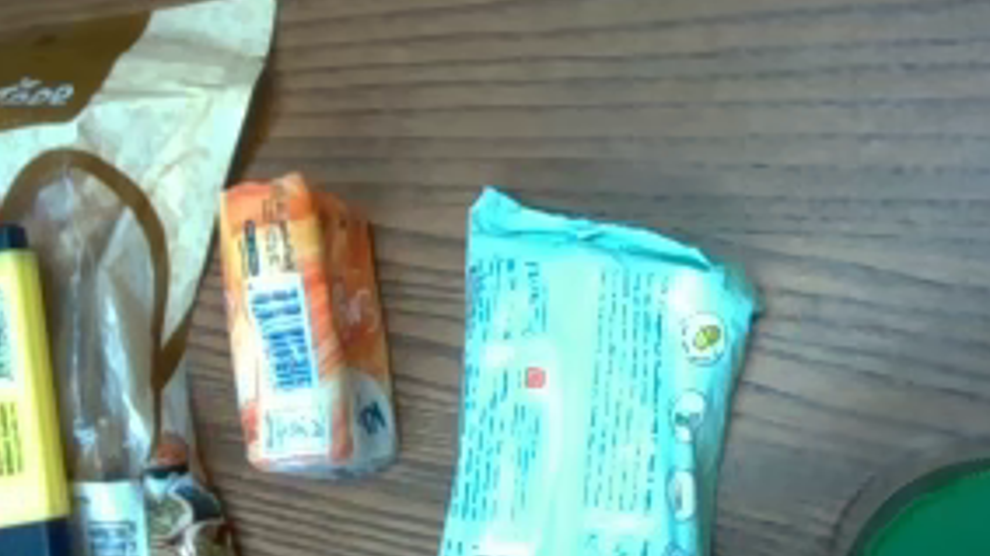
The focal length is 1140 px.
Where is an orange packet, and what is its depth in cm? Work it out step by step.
Location: (313, 365)
Opposite edges: (288, 176), (325, 474)
Apparent size = sqrt((325 - 288)^2 + (474 - 176)^2) = 300 px
True size ≈ 7.7 cm
Distance from the camera = focal length * true size / apparent size = 1140 * 7.7 / 300 = 29.3 cm
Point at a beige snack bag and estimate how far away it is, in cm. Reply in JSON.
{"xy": [96, 103], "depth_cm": 32.6}
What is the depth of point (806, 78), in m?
0.299
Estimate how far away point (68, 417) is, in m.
0.320
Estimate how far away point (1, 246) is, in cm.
31.7
